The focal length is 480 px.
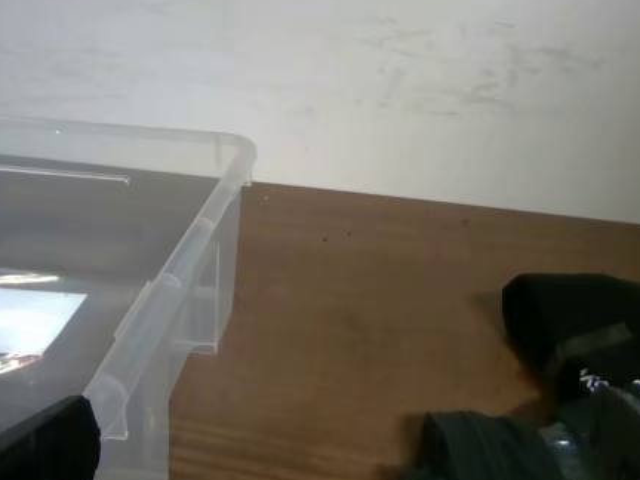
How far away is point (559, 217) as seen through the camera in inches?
23.65

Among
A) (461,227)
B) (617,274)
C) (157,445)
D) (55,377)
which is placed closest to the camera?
(157,445)

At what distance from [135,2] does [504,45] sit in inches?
16.13

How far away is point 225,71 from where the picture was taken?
57.0cm

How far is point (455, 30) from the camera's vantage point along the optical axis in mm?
508

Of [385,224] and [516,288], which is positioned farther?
[385,224]

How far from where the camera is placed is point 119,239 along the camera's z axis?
15.36 inches

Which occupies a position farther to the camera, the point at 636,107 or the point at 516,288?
the point at 636,107

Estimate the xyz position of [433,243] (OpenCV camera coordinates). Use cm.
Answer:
(12.4, 0.4, 52.3)

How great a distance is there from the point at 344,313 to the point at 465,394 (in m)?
0.118

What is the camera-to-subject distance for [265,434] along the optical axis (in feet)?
0.963

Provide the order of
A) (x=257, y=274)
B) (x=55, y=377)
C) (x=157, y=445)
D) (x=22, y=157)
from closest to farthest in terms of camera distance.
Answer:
(x=157, y=445) < (x=55, y=377) < (x=22, y=157) < (x=257, y=274)

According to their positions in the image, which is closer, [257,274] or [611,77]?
[257,274]

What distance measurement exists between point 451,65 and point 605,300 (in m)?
0.299

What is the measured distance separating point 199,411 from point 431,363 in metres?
0.170

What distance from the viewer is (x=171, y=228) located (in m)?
0.381

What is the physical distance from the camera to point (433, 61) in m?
0.527

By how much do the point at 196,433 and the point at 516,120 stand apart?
0.468 m

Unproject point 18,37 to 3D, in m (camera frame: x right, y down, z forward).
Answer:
(-0.361, -0.242, 0.577)

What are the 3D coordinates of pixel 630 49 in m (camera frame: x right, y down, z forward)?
(0.321, -0.197, 0.491)

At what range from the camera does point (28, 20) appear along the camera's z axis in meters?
0.566

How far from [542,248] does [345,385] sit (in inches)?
12.39

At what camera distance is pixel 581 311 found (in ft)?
1.155
